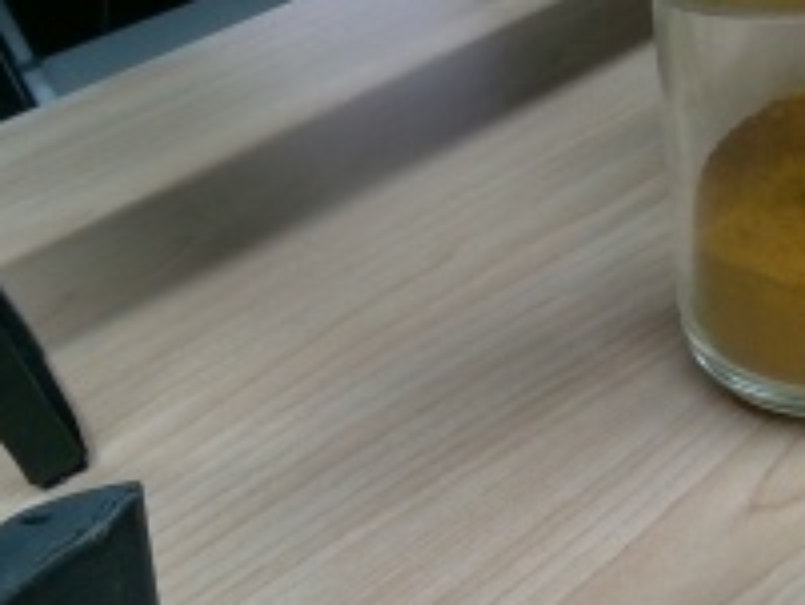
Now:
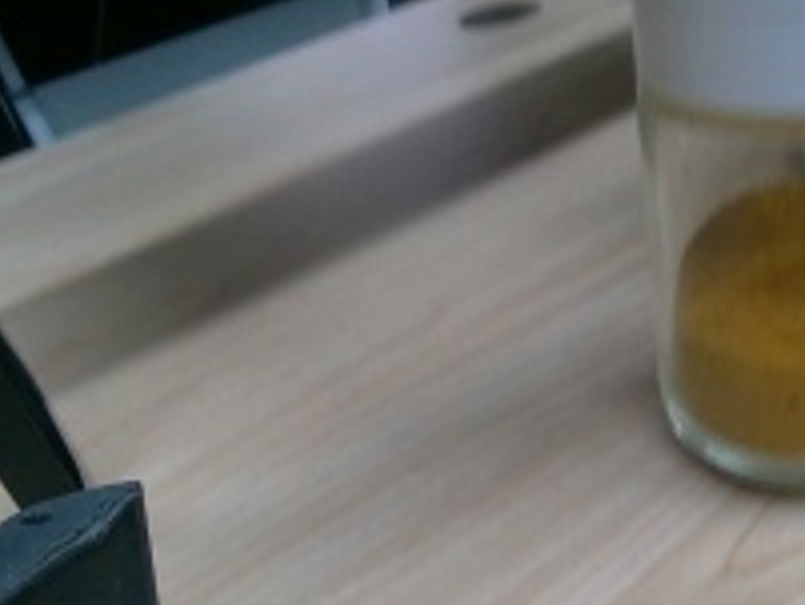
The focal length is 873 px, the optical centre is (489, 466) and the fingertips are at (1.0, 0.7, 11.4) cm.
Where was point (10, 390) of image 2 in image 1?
[8, 348]
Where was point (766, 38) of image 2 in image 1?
out of view
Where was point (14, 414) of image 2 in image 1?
[12, 372]
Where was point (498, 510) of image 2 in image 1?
[511, 450]
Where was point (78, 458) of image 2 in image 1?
[77, 412]
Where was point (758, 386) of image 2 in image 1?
[786, 308]
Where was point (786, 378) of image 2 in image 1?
out of view
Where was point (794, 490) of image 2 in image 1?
out of view
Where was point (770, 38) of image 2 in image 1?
out of view
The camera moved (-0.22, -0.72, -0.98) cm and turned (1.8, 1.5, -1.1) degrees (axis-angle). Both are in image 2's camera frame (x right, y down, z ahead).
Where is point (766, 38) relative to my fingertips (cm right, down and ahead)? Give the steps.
Match in image 1: out of view, so can't triangulate
Depth by eye ~ 13.1 cm
Right of the camera = (x - centre x) * depth / focal length = (766 - 489) * 13.1 / 873 = 4.2 cm
Down from the camera = (y - centre y) * depth / focal length = (38 - 466) * 13.1 / 873 = -6.4 cm
From the fingertips = (right, down, depth) - fingertips = (4.2, -6.4, 13.1) - (1.0, 0.7, 11.4) = (3.2, -7.1, 1.7) cm
Would the fingertips close on that exact spot? no
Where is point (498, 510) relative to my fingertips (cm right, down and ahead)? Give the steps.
Match in image 1: (511, 450)
Lens distortion: small
With the camera's turn undone = (511, 450) rotated by (-1.8, -1.5, 1.1) degrees = (488, 478)
Parallax in y = 478 - 510 = -32 px
Pixels from centre = 478 - 466 = 12 px
Depth = (focal length * move down - pixels from centre * move ahead) / parallax = (873 * (-0.72) - 12 * (-0.98)) / (-32) = (-628.56 - (-11.76)) / (-32) = -616.8 / (-32) = 19.3 cm
Right of the camera = (x - centre x) * depth / focal length = (498 - 489) * 19.3 / 873 = 0.2 cm
Down from the camera = (y - centre y) * depth / focal length = (510 - 466) * 19.3 / 873 = 1.0 cm
From the fingertips = (right, down, depth) - fingertips = (0.2, 1.0, 19.3) - (1.0, 0.7, 11.4) = (-0.8, 0.3, 7.9) cm
Would the fingertips close on that exact spot? no
